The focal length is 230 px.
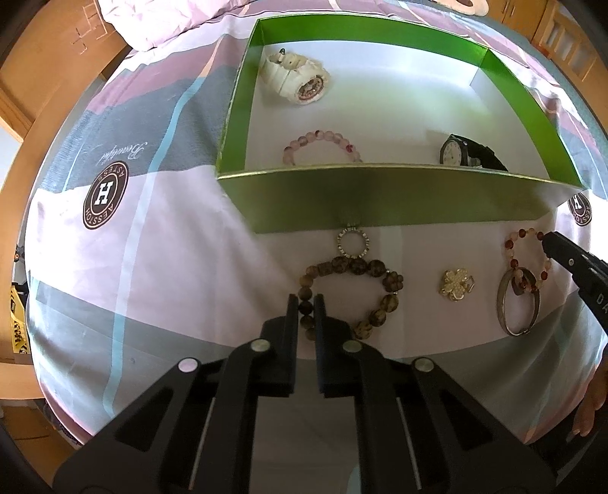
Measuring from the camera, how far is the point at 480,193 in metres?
0.106

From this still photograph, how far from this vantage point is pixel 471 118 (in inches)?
7.38

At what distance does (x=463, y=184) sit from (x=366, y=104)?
14.1cm

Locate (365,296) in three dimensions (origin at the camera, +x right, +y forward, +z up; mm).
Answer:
(39, 143, -35)

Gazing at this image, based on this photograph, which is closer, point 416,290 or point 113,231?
point 416,290

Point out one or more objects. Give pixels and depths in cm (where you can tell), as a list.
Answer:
- thin metal bangle (516,304)
- pink bead bracelet (321,146)
- open green box (380,198): 11.5 cm
- black watch (471,153): 15.1 cm
- gold flower brooch (456,285): 13.4 cm
- brown bead bracelet (353,292)

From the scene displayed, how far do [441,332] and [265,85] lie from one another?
0.252 meters

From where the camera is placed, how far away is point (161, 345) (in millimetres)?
138

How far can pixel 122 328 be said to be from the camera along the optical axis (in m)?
0.142

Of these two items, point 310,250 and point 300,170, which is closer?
point 300,170

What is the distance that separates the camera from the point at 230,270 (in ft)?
0.500

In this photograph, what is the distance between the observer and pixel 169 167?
0.600ft

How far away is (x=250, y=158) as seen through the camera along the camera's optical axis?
0.580 feet

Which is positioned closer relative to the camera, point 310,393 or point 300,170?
point 300,170

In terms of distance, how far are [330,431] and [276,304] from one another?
0.316 ft

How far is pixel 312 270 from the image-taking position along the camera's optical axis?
147mm

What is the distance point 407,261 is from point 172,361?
182 mm

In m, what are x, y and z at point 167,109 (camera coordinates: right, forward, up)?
(-0.163, 0.212, 0.159)
